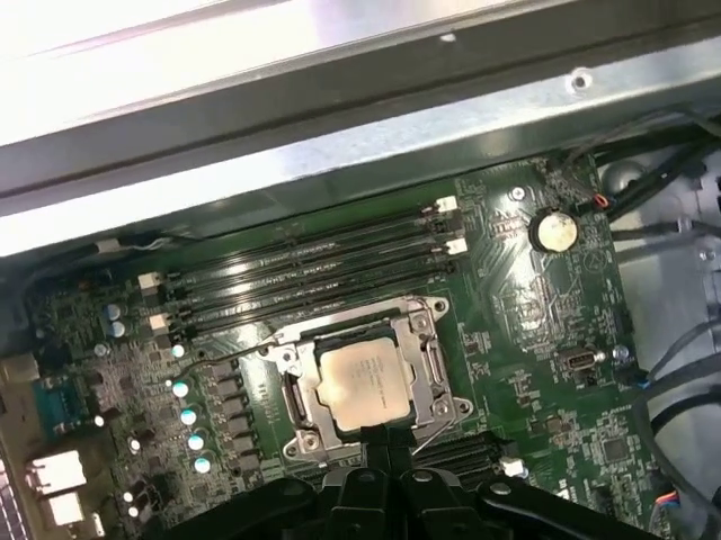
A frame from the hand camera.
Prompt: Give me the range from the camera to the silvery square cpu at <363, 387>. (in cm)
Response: 22.9 cm

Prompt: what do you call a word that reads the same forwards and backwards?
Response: it's called a palindrome.

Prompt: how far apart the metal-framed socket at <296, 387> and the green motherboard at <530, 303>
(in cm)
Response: 13.1 cm

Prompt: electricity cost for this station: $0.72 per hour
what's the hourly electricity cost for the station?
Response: $0.72 per hour

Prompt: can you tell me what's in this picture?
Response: it's a view from above of a green circuit board inside a metal case, with a processor in its socket, memory slots, a coin battery and some cables, and a dark gripper at the bottom edge.

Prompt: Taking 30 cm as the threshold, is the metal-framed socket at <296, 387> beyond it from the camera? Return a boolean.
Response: false

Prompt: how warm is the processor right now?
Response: i can't tell its temperature from a photo.

